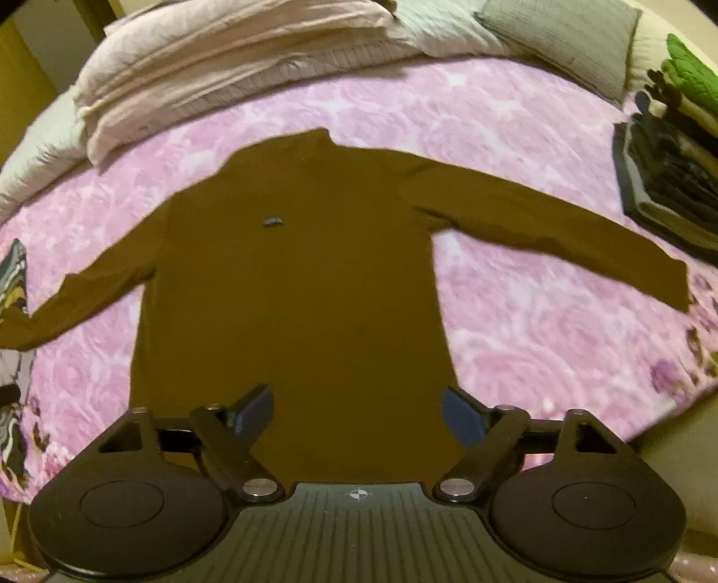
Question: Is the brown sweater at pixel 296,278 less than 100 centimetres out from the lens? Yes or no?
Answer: yes

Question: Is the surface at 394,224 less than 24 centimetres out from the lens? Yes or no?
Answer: no

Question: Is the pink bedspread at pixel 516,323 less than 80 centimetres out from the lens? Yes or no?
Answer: yes

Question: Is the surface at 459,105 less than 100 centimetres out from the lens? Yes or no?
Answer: yes

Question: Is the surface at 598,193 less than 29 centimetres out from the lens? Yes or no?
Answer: no

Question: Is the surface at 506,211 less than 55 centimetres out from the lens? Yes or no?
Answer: yes

